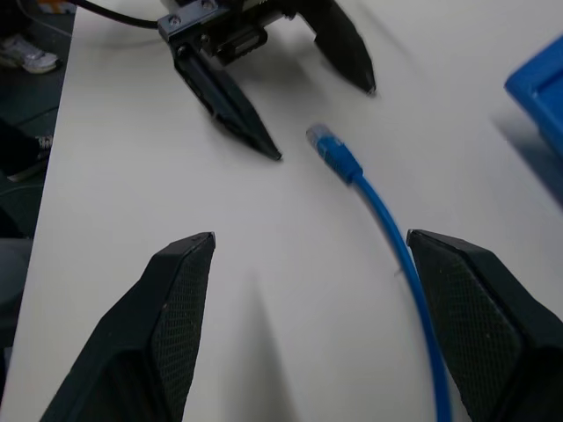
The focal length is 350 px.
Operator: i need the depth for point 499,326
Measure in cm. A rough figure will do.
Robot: Depth: 6 cm.
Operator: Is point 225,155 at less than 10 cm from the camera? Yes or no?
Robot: No
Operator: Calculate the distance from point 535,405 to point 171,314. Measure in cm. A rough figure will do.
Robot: The distance is about 7 cm.
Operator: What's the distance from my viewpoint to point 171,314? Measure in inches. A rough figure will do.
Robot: 3 in or so.
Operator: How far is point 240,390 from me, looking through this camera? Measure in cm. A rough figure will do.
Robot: It's about 14 cm away.
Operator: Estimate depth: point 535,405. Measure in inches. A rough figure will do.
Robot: That's 2 in.
